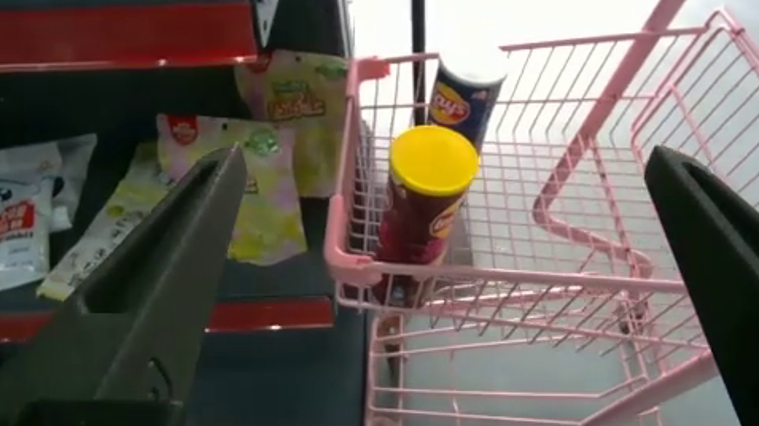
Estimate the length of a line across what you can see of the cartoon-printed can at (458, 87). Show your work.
True span ≈ 5.8 cm
Edge pixels: (437, 80), (494, 101)
Span in pixels = √((494 − 437)² + (101 − 80)²) = 61 px
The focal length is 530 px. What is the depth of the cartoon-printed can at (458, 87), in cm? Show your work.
Depth = focal length × true span ÷ span in pixels = 530 × 5.8 ÷ 61 = 50.4 cm
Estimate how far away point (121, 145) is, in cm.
84.0
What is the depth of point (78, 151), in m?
0.798
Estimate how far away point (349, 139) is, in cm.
56.8
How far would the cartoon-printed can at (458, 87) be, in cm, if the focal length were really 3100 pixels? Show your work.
Depth = focal length × true span ÷ span in pixels = 3100 × 5.8 ÷ 61 = 294.8 cm
